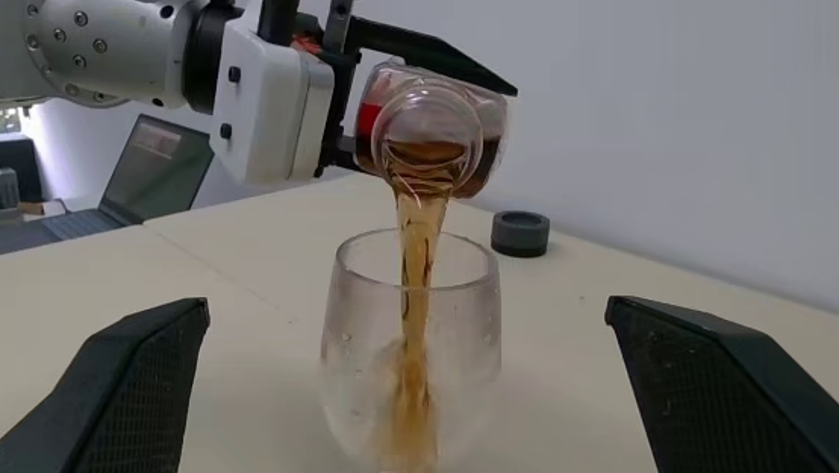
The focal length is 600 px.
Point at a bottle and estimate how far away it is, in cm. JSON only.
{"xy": [427, 128], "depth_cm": 19.6}
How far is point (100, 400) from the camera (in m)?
0.065
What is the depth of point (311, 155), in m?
0.219
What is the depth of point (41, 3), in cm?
24.6
